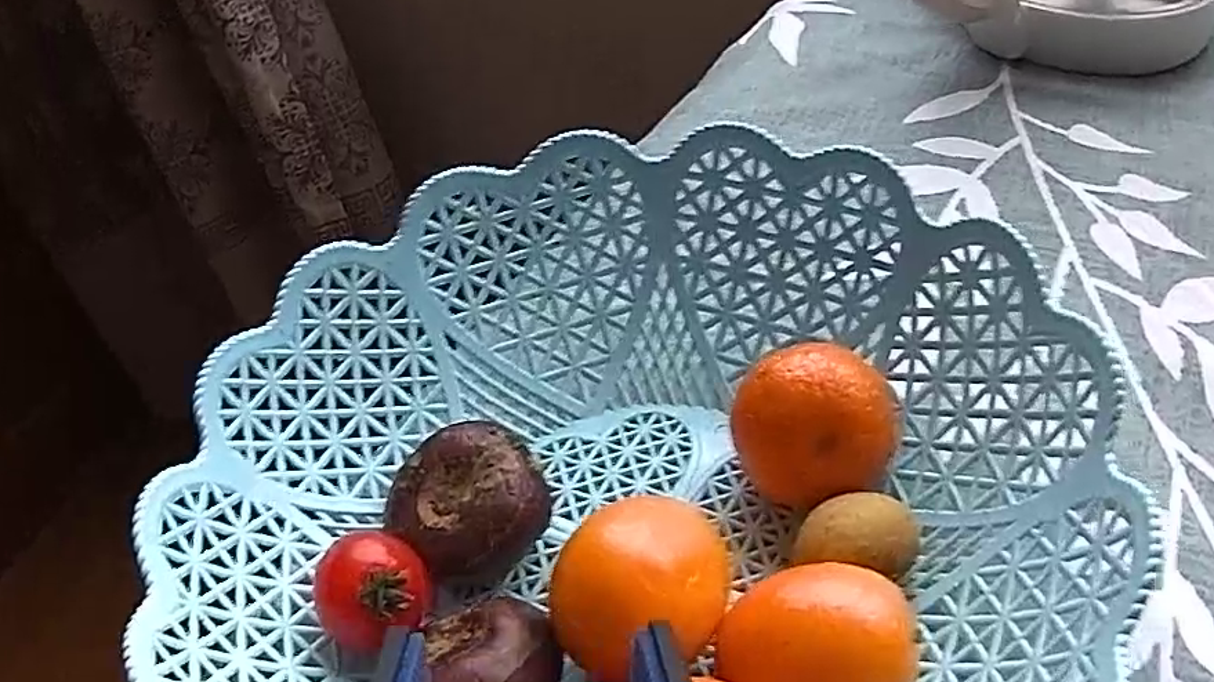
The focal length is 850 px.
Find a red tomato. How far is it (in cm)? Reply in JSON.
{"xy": [372, 583], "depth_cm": 18.0}
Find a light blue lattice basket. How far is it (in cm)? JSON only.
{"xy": [587, 296], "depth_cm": 24.3}
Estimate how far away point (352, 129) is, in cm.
87.2
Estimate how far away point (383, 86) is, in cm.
94.6
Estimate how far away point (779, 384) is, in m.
0.185
